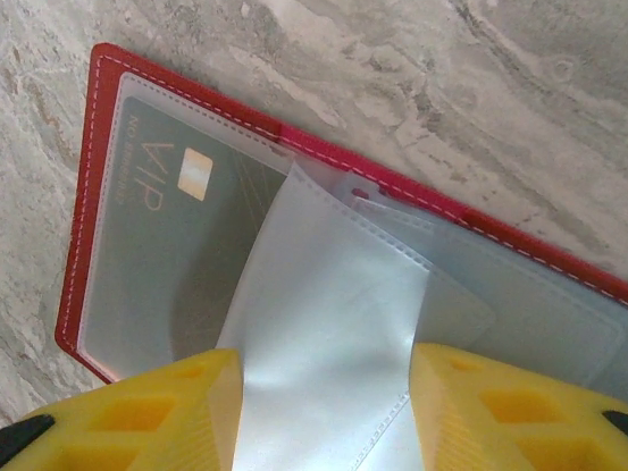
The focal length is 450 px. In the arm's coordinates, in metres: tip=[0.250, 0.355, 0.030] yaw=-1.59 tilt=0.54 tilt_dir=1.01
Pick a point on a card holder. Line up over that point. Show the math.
Card holder: at (76, 268)
Spot straight below the gripper: (344, 347)
Error right in the picture ≈ -0.095 m
Error up in the picture ≈ 0.005 m
Picture right, in the arm's axes = (cos(yaw), sin(yaw)) = (cos(-1.59), sin(-1.59)) = (-0.019, -1.000)
Picture up, in the arm's axes = (-sin(yaw), cos(yaw)) = (1.000, -0.019)
Move = error right * picture right + error up * picture up = -0.095 * (-0.019, -1.000) + 0.005 * (1.000, -0.019) = (0.007, 0.095) m
New position = tip + move = (0.250, 0.355) + (0.007, 0.095) = (0.257, 0.450) m
Length of the move = sqrt(0.007^2 + 0.095^2) = 0.095 m
Lined up before moving (within 0.02 m)? 0.095 >= 0.02, so no
